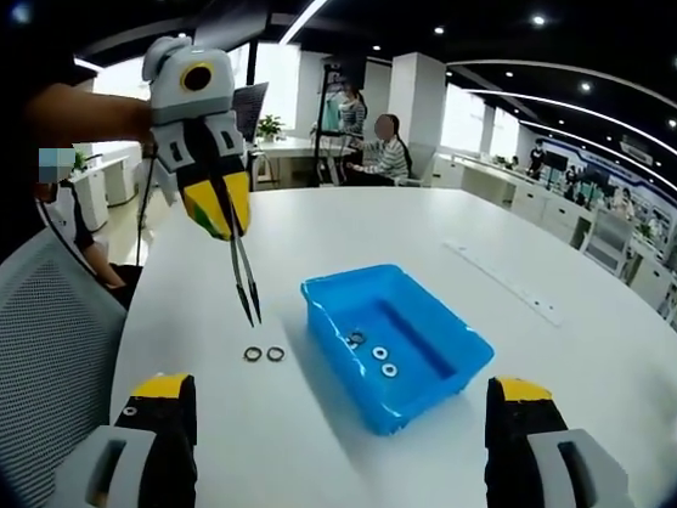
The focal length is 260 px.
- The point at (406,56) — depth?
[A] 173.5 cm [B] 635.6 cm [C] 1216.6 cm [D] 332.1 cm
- [D]
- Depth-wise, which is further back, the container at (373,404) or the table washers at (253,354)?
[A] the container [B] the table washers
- [B]
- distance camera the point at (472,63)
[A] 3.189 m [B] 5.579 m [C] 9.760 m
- [A]
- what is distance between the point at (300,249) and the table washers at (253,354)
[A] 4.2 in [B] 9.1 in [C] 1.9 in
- [B]
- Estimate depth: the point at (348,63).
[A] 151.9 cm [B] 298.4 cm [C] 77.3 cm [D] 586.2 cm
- [A]
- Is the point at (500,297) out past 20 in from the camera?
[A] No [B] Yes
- [A]
